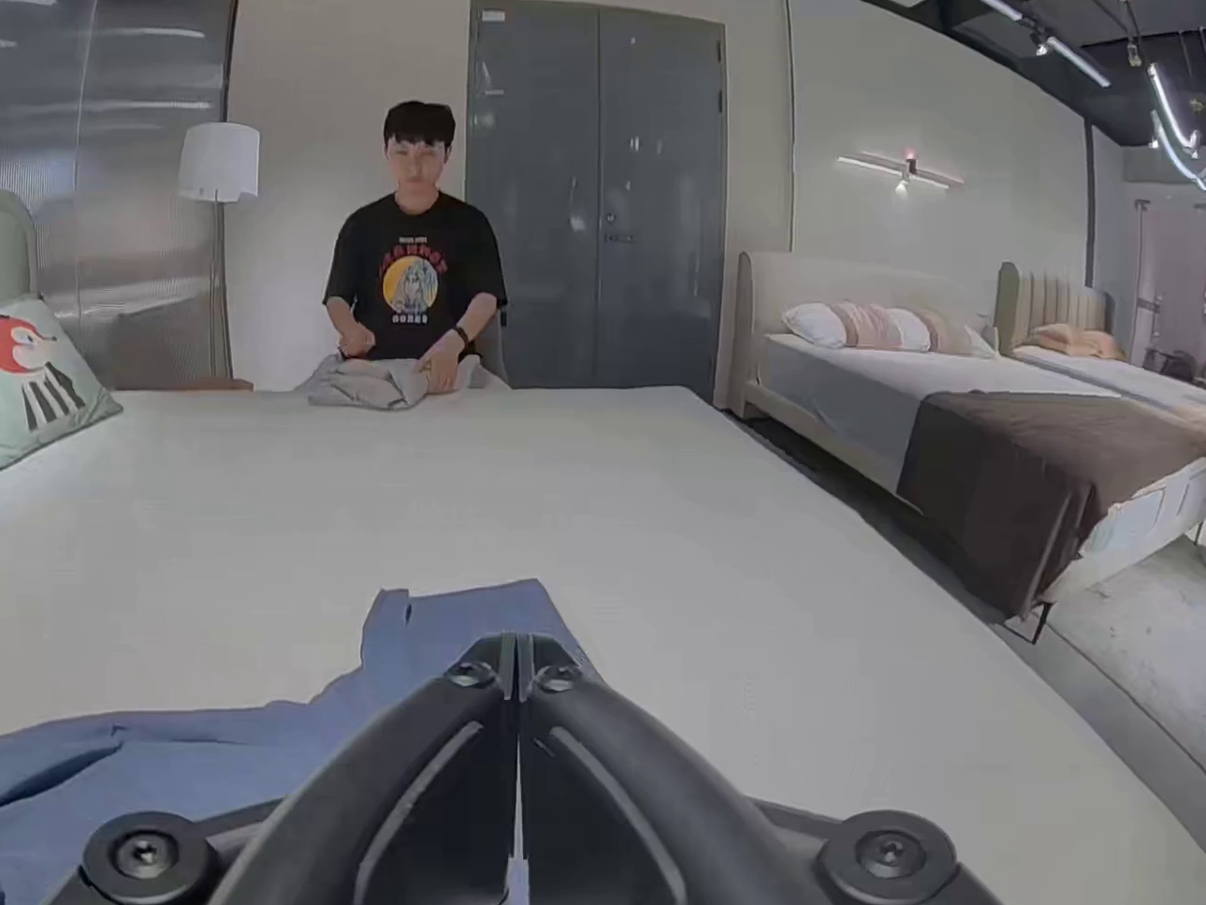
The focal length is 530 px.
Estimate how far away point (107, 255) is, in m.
1.60
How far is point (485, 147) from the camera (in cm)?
259.0
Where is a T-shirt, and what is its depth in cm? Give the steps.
Pixel: (409, 277)
Opposite edges: (351, 306), (487, 223)
Size in pixels = √((487 − 351)² + (306 − 223)²) = 159 px
Physical size ≈ 46.2 cm
Depth = focal length × physical size / size in pixels = 530 × 46.2 / 159 = 154.0 cm
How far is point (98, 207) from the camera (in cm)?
150.7
